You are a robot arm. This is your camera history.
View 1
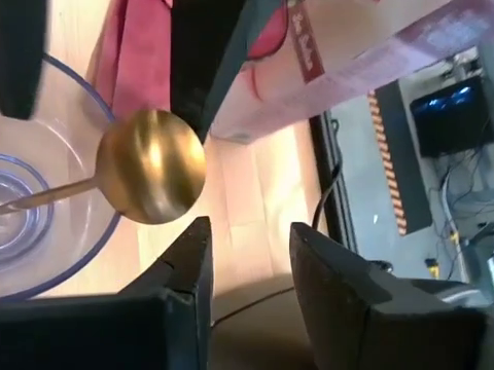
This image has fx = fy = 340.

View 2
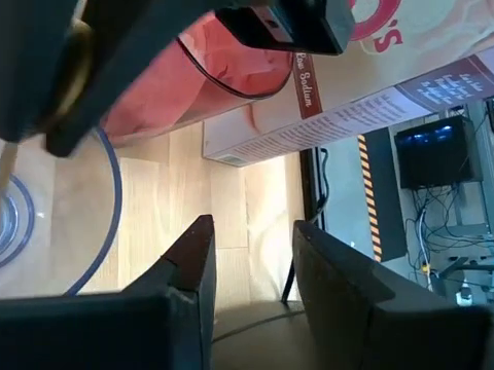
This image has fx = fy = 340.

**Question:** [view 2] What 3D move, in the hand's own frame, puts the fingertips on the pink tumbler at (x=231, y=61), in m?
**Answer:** left: 0.01; up: 0.05; forward: 0.14

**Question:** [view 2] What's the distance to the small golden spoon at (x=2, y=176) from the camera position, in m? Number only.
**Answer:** 0.22

